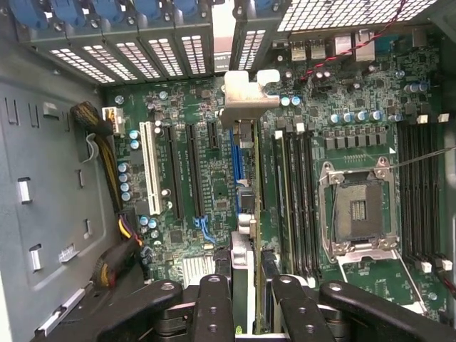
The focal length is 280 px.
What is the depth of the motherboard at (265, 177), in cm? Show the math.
Real size ≈ 31.6 cm
Opposite edges: (120, 177), (442, 177)
Size in pixels = 442 - 120 = 322 px
Distance = focal length * real size / size in pixels = 280 * 31.6 / 322 = 27.5 cm
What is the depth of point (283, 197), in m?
0.271
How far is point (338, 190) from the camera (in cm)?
27.4
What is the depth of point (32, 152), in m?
0.161
